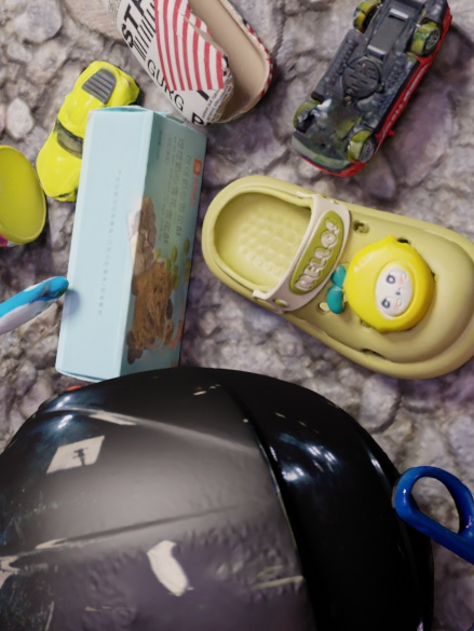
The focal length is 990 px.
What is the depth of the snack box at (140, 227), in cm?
64.1
